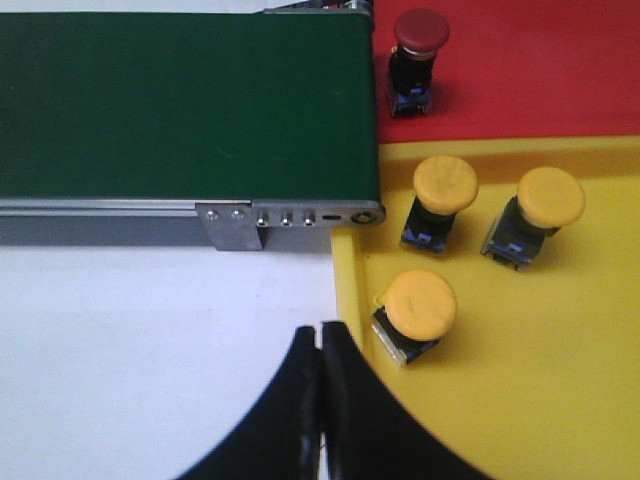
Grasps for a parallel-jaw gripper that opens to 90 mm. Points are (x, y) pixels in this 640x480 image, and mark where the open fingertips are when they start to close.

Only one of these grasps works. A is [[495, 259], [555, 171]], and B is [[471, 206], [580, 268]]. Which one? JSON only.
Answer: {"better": "A", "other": "blocked"}

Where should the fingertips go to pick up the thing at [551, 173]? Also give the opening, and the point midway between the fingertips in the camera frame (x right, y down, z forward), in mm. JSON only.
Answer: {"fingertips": [[492, 188], [575, 247]], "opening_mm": 60, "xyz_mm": [135, -7, 310]}

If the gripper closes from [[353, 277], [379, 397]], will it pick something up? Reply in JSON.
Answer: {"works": false, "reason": "slips"}

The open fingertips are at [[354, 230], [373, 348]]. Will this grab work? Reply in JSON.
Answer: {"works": false, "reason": "slips"}

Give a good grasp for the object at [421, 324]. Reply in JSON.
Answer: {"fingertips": [[368, 289], [458, 347]]}

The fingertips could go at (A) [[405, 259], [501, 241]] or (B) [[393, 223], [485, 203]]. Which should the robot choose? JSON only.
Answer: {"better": "B", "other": "slips"}

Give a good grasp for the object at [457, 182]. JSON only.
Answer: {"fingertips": [[392, 187], [481, 224]]}

